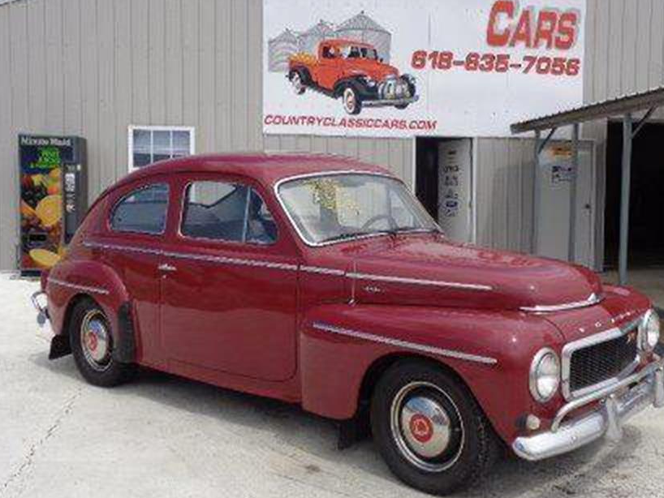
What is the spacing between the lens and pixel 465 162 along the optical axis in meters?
13.0

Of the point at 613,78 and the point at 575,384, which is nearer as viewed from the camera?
the point at 575,384

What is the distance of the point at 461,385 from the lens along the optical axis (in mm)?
3770

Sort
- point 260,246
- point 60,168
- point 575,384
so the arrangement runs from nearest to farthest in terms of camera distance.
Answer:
point 575,384 → point 260,246 → point 60,168

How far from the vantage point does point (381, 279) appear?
4222 mm

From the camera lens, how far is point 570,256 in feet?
41.8

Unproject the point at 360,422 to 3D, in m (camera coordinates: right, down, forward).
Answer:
(0.16, 0.99, 4.51)

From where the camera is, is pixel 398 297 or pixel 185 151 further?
pixel 185 151

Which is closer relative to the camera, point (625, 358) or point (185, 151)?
point (625, 358)

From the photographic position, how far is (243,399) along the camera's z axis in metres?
5.59

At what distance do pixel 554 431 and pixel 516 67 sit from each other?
400 inches

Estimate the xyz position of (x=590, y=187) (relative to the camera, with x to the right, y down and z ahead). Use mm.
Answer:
(4383, -1042, 13168)

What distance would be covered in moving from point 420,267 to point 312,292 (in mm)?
665

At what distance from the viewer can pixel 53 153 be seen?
38.6 feet

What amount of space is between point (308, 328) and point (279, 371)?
430 millimetres

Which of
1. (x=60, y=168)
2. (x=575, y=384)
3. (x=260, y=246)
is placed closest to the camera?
(x=575, y=384)

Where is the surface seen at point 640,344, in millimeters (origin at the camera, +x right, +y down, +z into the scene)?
(1762, 545, 4401)

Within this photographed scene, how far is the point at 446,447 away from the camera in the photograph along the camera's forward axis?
3.88 m

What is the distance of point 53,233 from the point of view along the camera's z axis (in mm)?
11863

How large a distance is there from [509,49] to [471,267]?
31.2 feet

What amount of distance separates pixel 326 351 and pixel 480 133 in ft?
30.6

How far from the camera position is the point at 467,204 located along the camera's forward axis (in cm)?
1300

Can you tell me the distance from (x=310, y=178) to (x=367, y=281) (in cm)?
100
